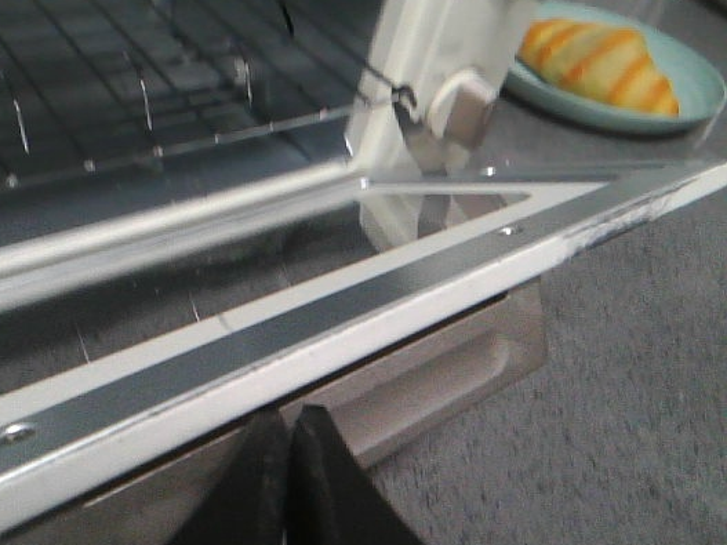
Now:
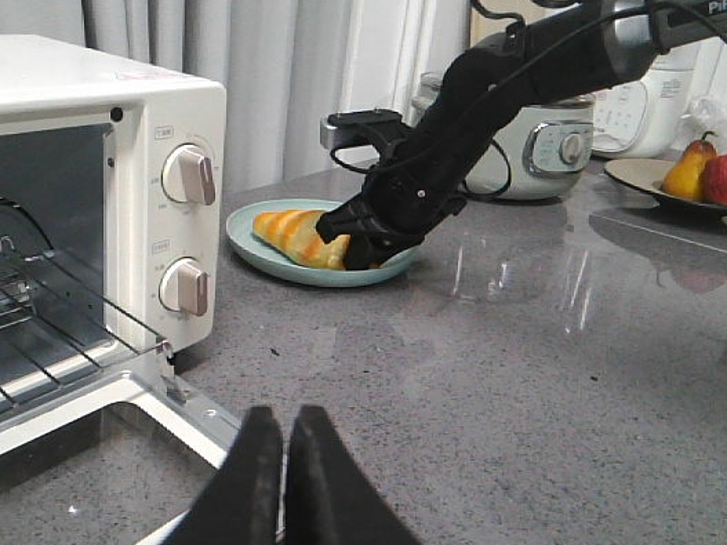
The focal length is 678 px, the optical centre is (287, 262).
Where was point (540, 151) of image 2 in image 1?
out of view
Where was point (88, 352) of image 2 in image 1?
[318, 173]
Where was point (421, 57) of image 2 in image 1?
out of view
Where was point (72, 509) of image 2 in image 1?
hidden
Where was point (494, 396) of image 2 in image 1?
out of view
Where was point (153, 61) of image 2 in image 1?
out of view
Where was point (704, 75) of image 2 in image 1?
out of view
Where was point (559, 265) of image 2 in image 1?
out of view
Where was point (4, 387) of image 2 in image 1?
[219, 201]
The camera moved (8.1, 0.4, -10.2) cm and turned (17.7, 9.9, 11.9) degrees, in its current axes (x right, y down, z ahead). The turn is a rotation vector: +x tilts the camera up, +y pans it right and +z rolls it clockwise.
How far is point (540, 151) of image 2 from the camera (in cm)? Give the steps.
Match in image 1: out of view, so can't triangulate
Estimated depth ≈ 84.8 cm
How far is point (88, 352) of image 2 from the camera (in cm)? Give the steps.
Match in image 1: (318, 173)
Lens distortion: small
Without the rotation = (318, 173) rotated by (-17.7, -9.9, -11.9) degrees = (203, 391)
Disparity in x = 203 - 88 = 115 px
Pixels from centre = 203 - 287 = -84 px
Depth = (focal length · move right - pixels from centre · move ahead) / disparity = (678 · 8.1 - (-84) · (-10.2)) / 115 = (5491.8 - 856.8) / 115 = 4635 / 115 = 40.3 cm
